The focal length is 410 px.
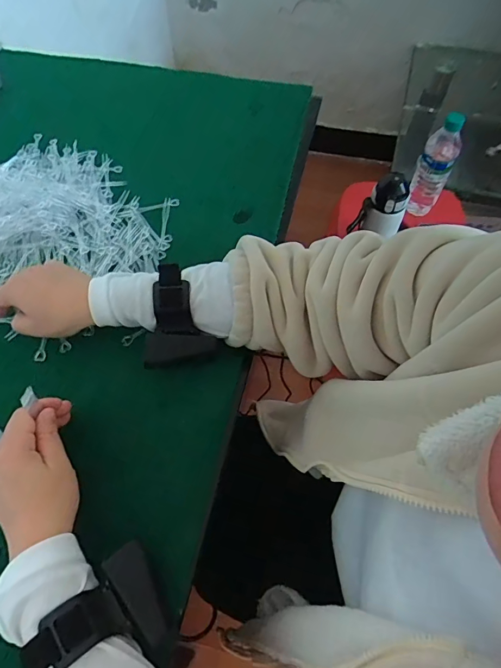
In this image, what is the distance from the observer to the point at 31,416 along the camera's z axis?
0.350 metres

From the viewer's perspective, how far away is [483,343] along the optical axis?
251 mm

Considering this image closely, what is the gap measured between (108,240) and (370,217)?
50.4 cm

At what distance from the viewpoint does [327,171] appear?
4.947 feet

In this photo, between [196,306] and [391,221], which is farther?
[391,221]

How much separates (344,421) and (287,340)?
0.311ft

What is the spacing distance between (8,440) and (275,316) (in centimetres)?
24.9

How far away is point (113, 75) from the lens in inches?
28.53

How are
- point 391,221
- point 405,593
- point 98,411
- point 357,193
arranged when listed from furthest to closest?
point 357,193 > point 391,221 > point 98,411 > point 405,593

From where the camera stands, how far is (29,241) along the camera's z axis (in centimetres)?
50.8

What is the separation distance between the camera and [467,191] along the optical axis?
3.262ft

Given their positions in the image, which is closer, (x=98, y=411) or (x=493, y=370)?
(x=493, y=370)

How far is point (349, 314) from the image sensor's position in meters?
0.348

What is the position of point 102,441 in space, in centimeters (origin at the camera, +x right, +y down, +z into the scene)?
(-17.4, 12.6, 48.5)

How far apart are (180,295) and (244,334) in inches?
2.90

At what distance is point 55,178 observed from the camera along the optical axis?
21.57 inches

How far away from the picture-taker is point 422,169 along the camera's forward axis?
2.678ft

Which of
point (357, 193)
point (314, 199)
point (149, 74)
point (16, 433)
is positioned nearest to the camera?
point (16, 433)

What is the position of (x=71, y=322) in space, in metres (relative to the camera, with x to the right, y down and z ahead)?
(-0.173, -0.011, 0.397)

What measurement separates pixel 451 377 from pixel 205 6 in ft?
5.377

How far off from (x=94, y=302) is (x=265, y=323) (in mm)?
164

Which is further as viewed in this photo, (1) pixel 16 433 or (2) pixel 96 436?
(2) pixel 96 436

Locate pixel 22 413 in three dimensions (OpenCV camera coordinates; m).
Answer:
(-0.191, 0.066, 0.345)
